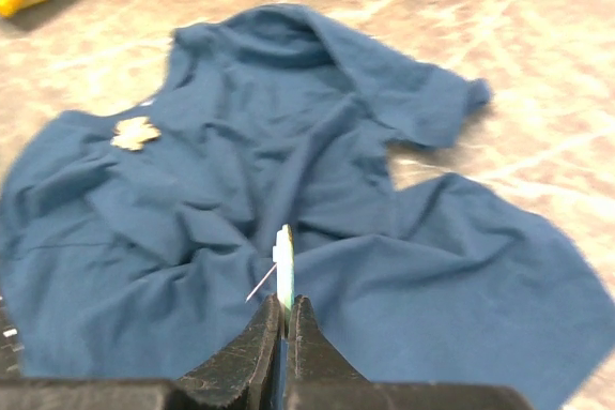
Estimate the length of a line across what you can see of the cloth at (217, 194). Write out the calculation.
Actual size ≈ 50.2 cm
Edges: (8, 177), (549, 223)
Apparent size = √((549 − 8)² + (223 − 177)²) = 543 px
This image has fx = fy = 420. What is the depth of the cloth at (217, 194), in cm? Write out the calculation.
Distance = focal length × actual size ÷ apparent size = 420 × 50.2 ÷ 543 = 38.8 cm
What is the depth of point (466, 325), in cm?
35.0
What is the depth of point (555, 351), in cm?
33.8
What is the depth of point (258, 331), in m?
0.107
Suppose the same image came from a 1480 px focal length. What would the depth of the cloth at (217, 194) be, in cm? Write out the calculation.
Distance = focal length × actual size ÷ apparent size = 1480 × 50.2 ÷ 543 = 136.8 cm
